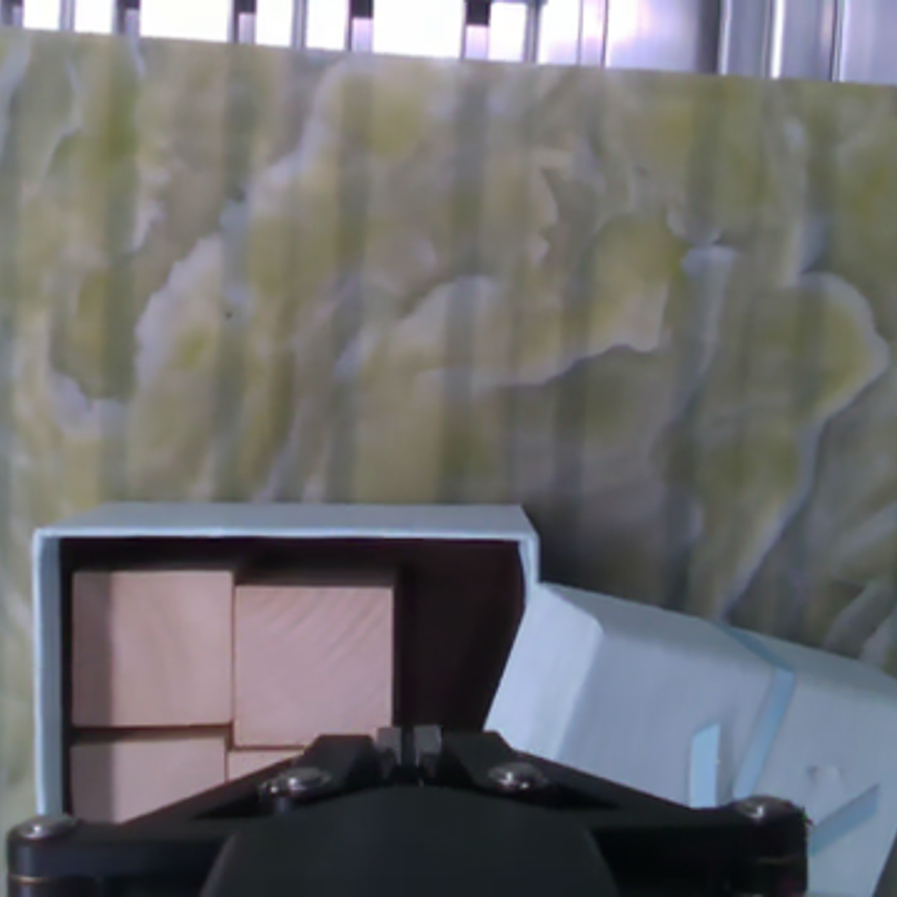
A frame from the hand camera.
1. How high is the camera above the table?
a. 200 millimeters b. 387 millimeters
b. 387 millimeters
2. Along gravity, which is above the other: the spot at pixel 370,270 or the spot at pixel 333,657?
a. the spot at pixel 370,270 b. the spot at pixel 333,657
b. the spot at pixel 333,657
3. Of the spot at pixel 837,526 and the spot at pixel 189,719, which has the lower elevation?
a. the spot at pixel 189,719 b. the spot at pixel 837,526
b. the spot at pixel 837,526
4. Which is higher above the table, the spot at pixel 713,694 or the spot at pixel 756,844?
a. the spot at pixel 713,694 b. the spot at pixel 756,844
b. the spot at pixel 756,844
